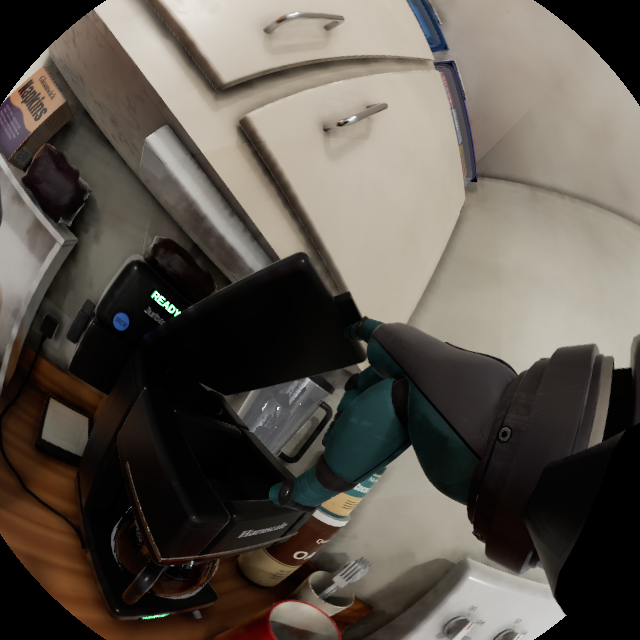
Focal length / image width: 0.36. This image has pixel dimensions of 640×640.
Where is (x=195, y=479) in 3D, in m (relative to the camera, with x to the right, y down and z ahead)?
(-0.080, 0.103, 0.110)

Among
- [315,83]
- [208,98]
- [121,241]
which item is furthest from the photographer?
[121,241]

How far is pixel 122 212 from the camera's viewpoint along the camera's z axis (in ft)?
0.968

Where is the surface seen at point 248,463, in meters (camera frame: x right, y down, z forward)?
(-0.084, 0.168, 0.227)

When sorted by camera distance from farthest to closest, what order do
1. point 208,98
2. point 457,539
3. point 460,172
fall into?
point 460,172, point 457,539, point 208,98

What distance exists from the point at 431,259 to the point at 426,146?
0.263 metres

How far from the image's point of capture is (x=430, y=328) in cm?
50.6

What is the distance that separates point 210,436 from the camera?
0.708 feet

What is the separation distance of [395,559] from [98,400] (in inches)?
27.21

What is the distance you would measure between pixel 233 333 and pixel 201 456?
0.508 ft

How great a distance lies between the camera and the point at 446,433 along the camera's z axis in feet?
0.161

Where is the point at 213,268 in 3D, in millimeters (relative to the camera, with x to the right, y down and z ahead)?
(-243, -118, 483)

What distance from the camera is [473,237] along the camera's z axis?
1.945 feet

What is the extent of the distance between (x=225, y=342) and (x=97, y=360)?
20.7cm

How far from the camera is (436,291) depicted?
1.817 feet

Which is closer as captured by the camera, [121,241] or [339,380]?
[121,241]

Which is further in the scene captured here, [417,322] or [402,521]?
[417,322]

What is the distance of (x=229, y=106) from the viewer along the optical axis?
0.131 metres

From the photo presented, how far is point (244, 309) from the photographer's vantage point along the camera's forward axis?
7.44 inches

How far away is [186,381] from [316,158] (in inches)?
12.95

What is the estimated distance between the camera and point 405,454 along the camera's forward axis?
377 millimetres

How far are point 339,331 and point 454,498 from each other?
0.184 meters

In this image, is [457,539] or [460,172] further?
[460,172]
